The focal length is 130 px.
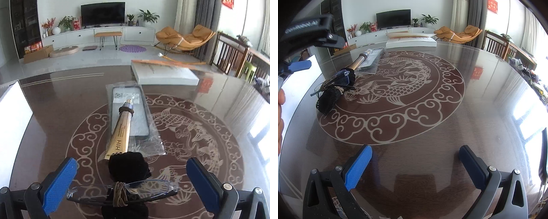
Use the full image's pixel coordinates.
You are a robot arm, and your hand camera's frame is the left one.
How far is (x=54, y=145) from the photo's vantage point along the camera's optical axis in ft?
0.70

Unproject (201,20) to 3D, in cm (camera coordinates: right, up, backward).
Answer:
(131.0, 176.6, -189.9)

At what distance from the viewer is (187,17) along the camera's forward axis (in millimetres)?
2012

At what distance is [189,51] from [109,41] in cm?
165.9

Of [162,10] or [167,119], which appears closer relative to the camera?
[167,119]

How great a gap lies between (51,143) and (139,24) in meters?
2.94

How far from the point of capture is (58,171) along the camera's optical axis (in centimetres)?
7.6

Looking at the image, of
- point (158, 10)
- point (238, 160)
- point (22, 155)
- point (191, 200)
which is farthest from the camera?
point (158, 10)

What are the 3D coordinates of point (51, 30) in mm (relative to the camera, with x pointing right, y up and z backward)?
(-1810, 1800, -2084)

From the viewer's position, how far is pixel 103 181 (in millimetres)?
177

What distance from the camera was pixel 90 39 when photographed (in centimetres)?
234.0

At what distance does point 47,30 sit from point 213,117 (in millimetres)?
3268

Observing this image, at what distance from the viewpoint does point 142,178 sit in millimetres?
157

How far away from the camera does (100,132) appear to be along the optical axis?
0.815ft

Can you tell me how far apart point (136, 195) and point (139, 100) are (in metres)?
0.21

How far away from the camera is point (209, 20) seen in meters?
1.75

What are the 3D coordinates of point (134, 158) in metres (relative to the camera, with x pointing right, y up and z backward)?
(-0.001, -0.064, -0.165)

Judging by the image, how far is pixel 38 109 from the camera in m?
0.28

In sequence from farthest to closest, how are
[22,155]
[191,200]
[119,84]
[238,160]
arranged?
[119,84] > [238,160] > [22,155] > [191,200]

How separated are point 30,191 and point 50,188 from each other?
14mm

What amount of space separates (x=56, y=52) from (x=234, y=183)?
289.8 cm

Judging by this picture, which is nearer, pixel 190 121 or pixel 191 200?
pixel 191 200

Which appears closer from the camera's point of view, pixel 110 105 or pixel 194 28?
pixel 110 105
